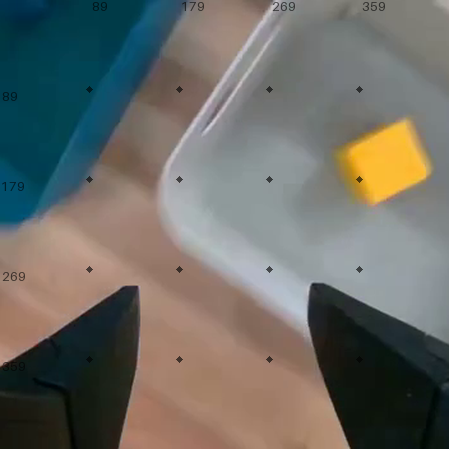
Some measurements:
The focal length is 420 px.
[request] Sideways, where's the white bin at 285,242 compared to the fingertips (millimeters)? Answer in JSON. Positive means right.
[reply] {"right_mm": 45}
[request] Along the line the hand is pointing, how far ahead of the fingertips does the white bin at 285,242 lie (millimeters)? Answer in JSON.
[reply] {"value_mm": 126}
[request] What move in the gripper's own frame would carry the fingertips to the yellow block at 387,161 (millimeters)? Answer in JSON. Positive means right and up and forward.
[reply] {"right_mm": 84, "up_mm": 18, "forward_mm": 101}
